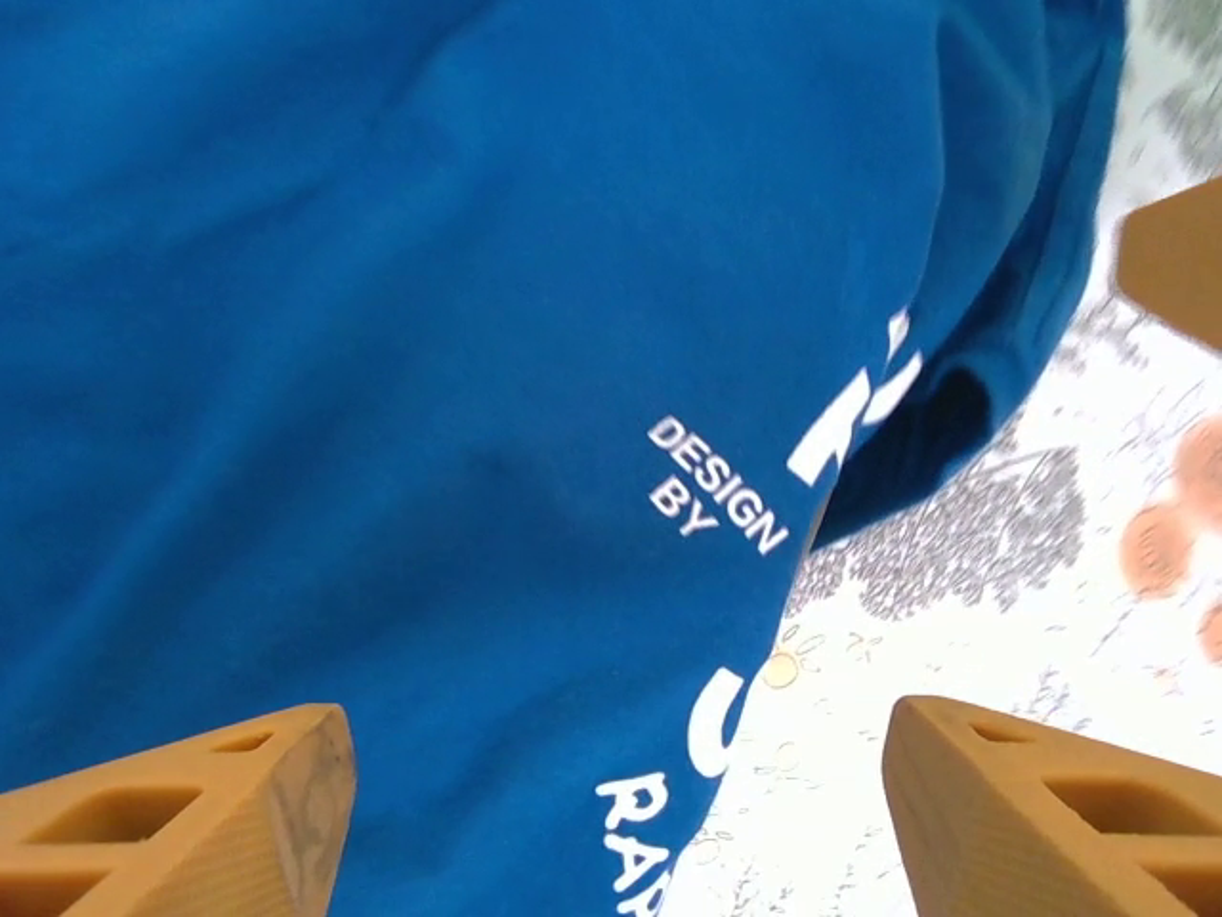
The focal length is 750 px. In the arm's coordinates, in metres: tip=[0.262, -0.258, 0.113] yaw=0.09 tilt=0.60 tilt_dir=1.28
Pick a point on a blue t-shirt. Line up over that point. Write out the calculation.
Blue t-shirt: at (455, 342)
Spot straight below the gripper: (544, 661)
Error right in the image ~ -0.018 m
Error up in the image ~ 0.068 m
Image right, in the arm's axes = (cos(yaw), sin(yaw)) = (cos(0.09), sin(0.09)) = (0.996, 0.090)
Image up, in the arm's axes = (-sin(yaw), cos(yaw)) = (-0.090, 0.996)
Move = error right * image right + error up * image up = -0.018 * (0.996, 0.090) + 0.068 * (-0.090, 0.996) = (-0.024, 0.066) m
Target = tip + move = (0.262, -0.258) + (-0.024, 0.066) = (0.238, -0.192) m
Length of the move = sqrt((-0.024)**2 + 0.066**2) = 0.070 m
Lined up before the move (within 0.02 m)? 0.070 >= 0.02, so no
